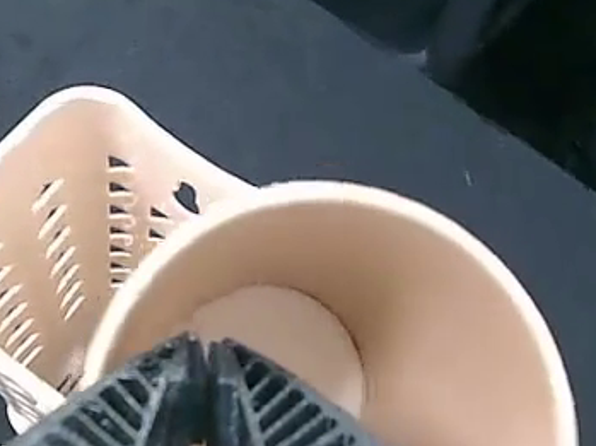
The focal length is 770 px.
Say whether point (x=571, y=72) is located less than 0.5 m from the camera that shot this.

no

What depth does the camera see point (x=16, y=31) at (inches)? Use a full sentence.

Point (x=16, y=31) lies at roughly 15.2 in from the camera.

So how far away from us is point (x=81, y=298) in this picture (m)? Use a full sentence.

The camera is separated from point (x=81, y=298) by 0.287 m.

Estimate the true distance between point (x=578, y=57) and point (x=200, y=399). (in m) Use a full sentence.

The distance of point (x=578, y=57) from point (x=200, y=399) is about 0.938 m.

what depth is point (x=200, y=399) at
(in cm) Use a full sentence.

The estimated depth of point (x=200, y=399) from the camera is 12.6 cm.

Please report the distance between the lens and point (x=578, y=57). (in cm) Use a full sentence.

From where the picture was taken, point (x=578, y=57) is about 96.5 cm away.

